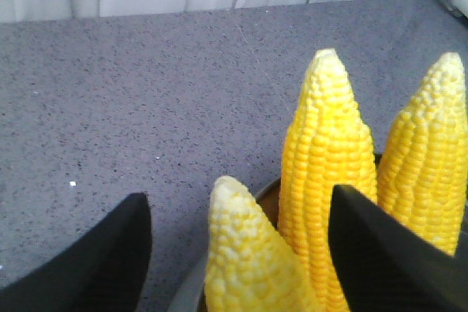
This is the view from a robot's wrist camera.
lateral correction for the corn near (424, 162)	right
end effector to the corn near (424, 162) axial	71 mm
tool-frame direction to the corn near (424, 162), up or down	down
